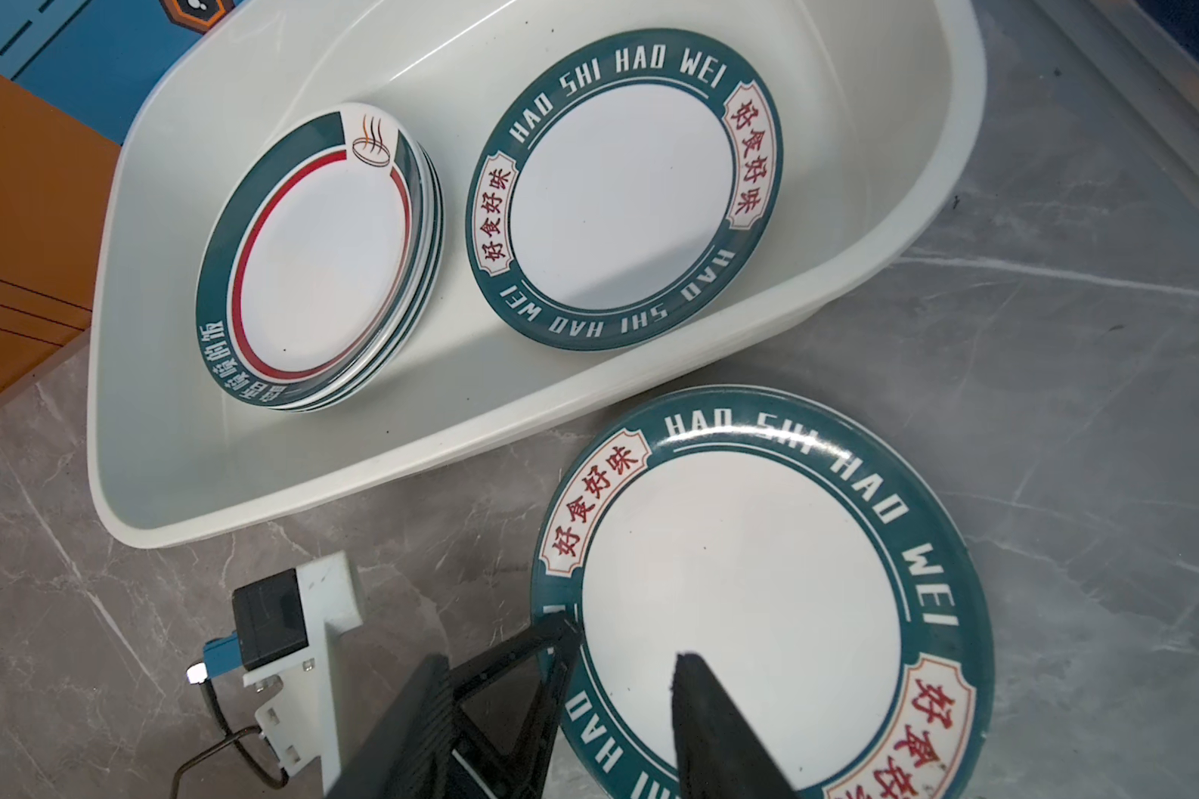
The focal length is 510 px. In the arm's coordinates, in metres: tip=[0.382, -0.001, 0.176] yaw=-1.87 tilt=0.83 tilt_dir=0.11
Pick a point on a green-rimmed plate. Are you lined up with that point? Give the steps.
Green-rimmed plate: pixel (754, 579)
Spot straight below the gripper: (691, 596)
Error right in the picture ≈ 0.028 m
Error up in the picture ≈ 0.008 m
Picture right, in the arm's axes = (cos(yaw), sin(yaw)) = (cos(-1.87), sin(-1.87)) = (-0.295, -0.956)
Picture up, in the arm's axes = (-sin(yaw), cos(yaw)) = (0.956, -0.295)
Move = error right × picture right + error up × picture up = 0.028 × (-0.295, -0.956) + 0.008 × (0.956, -0.295) = (-0.001, -0.029) m
Goal = tip + move = (0.382, -0.001) + (-0.001, -0.029) = (0.381, -0.030) m
Distance to move = √((-0.001)² + (-0.029)²) = 0.029 m
Lined up (within 0.02 m)? 0.029 ≥ 0.02, so no
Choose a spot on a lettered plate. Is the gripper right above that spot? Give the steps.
Lettered plate: pixel (624, 184)
Spot straight below the gripper: (691, 596)
Error right in the picture ≈ -0.021 m
Error up in the picture ≈ 0.208 m
Picture right, in the arm's axes = (cos(yaw), sin(yaw)) = (cos(-1.87), sin(-1.87)) = (-0.295, -0.956)
Picture up, in the arm's axes = (-sin(yaw), cos(yaw)) = (0.956, -0.295)
Move = error right × picture right + error up × picture up = -0.021 × (-0.295, -0.956) + 0.208 × (0.956, -0.295) = (0.205, -0.041) m
Goal = tip + move = (0.382, -0.001) + (0.205, -0.041) = (0.587, -0.042) m
Distance to move = √(0.205² + (-0.041)²) = 0.209 m
Lined up (within 0.02 m)? 0.209 ≥ 0.02, so no
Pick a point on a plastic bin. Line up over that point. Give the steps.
Plastic bin: pixel (109, 421)
Spot straight below the gripper: (691, 596)
Error right in the picture ≈ -0.328 m
Error up in the picture ≈ 0.092 m
Picture right, in the arm's axes = (cos(yaw), sin(yaw)) = (cos(-1.87), sin(-1.87)) = (-0.295, -0.956)
Picture up, in the arm's axes = (-sin(yaw), cos(yaw)) = (0.956, -0.295)
Move = error right × picture right + error up × picture up = -0.328 × (-0.295, -0.956) + 0.092 × (0.956, -0.295) = (0.185, 0.286) m
Goal = tip + move = (0.382, -0.001) + (0.185, 0.286) = (0.567, 0.285) m
Distance to move = √(0.185² + 0.286²) = 0.341 m
Lined up already (within 0.02 m)? 0.341 ≥ 0.02, so no
